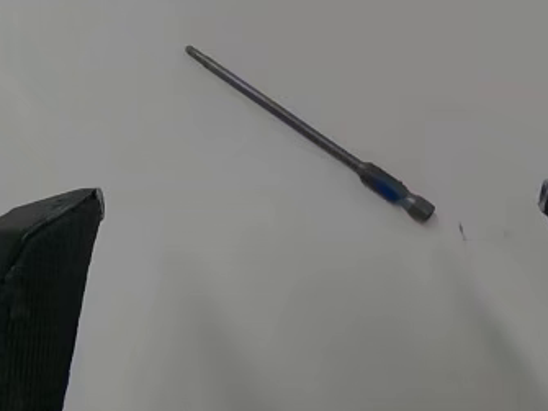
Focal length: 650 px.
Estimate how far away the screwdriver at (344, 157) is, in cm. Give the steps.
True span ≈ 9.3 cm
Edge pixels: (187, 52), (430, 215)
Span in pixels = √((430 − 187)² + (215 − 52)²) = 293 px
Depth = focal length × true span / span in pixels = 650 × 9.3 / 293 = 20.6 cm
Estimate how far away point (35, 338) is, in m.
0.074
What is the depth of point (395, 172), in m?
0.198
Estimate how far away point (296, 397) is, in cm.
16.1
